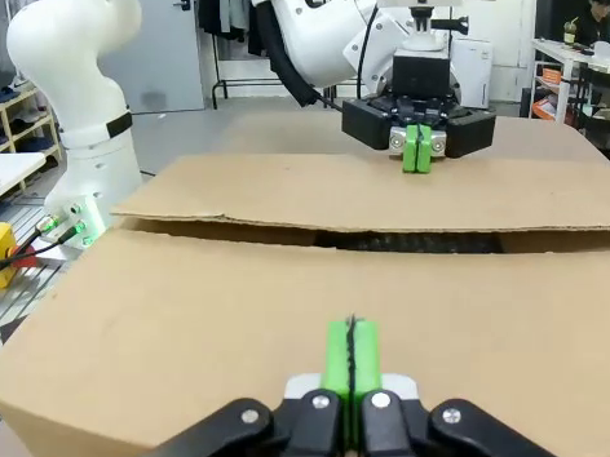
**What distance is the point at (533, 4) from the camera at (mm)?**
It's about 3378 millimetres away.

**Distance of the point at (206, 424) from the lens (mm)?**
The camera is 98 millimetres from the point at (206, 424).

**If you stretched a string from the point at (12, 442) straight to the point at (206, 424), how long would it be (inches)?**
About 9.4 inches apart.

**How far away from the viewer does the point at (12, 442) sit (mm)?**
Approximately 236 millimetres.

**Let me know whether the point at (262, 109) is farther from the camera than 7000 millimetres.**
no

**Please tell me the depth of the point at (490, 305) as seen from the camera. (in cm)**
Looks like 18.5 centimetres.

